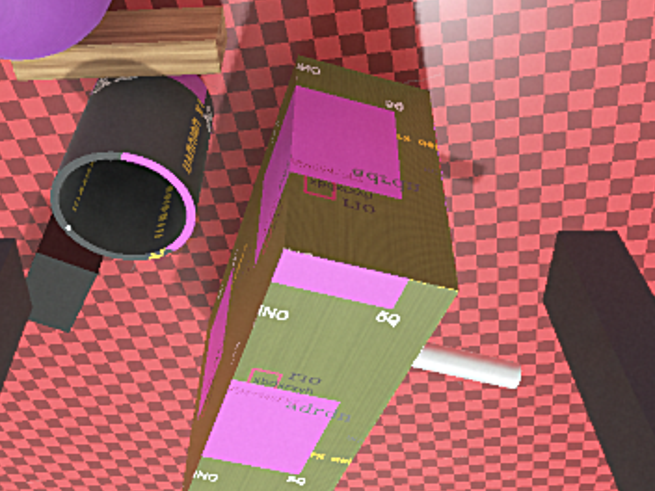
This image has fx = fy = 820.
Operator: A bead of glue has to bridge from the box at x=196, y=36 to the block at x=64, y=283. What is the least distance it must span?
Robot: 8.9 cm
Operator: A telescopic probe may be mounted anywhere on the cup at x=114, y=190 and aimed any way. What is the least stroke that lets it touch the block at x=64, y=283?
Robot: 5.2 cm
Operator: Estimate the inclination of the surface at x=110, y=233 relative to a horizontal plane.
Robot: 90 degrees
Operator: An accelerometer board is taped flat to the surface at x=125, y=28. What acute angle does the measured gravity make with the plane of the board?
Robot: 0 degrees
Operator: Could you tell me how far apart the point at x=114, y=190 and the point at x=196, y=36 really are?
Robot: 7.7 cm
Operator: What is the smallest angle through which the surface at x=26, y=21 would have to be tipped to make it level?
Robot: 23 degrees
